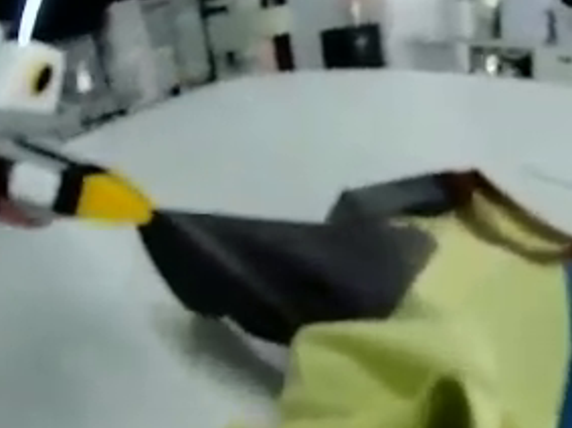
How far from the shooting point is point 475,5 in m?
2.152

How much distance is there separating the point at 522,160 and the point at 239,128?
551 millimetres

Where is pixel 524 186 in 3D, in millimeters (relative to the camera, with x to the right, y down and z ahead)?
(240, -35, 387)

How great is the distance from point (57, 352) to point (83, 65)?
5757mm

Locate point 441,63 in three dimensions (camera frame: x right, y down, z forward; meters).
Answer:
(1.031, -1.102, 2.741)

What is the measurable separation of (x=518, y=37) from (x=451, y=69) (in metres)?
0.827

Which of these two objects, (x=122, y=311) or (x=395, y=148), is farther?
(x=395, y=148)

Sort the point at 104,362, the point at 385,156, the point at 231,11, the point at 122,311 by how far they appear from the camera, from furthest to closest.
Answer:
the point at 231,11
the point at 385,156
the point at 122,311
the point at 104,362

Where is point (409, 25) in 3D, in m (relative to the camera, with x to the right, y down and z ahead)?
(0.731, -1.275, 2.536)

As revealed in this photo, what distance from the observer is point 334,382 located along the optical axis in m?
0.179

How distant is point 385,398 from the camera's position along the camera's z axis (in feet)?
0.546

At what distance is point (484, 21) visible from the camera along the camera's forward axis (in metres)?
2.160

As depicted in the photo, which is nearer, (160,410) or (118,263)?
(160,410)

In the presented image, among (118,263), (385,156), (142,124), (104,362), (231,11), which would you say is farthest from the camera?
(231,11)

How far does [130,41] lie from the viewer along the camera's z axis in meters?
5.251

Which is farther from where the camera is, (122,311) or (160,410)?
(122,311)

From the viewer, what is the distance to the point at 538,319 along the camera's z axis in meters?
0.212

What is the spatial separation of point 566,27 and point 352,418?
7.841 ft

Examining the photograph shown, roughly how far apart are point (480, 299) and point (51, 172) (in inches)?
11.15

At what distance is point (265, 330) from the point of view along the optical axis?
0.777 feet

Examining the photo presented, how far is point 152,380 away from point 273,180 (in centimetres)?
31.5

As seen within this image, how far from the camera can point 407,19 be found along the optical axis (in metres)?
2.518

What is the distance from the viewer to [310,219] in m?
0.410
